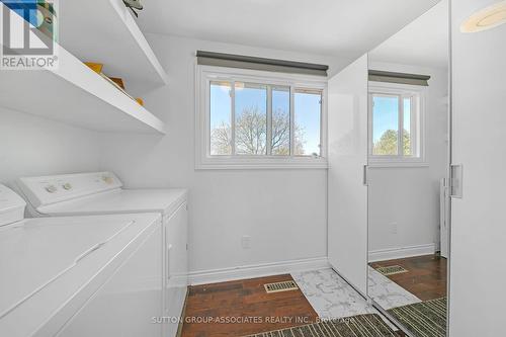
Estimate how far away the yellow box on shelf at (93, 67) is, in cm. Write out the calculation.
Edges: (84, 63), (103, 66)
Actual span ≈ 12.2 cm
Span in pixels = √((103 − 84)² + (66 − 63)²) = 19 px
Focal length ≈ 200 px
Distance = focal length × actual span ÷ span in pixels = 200 × 12.2 ÷ 19 = 128.4 cm
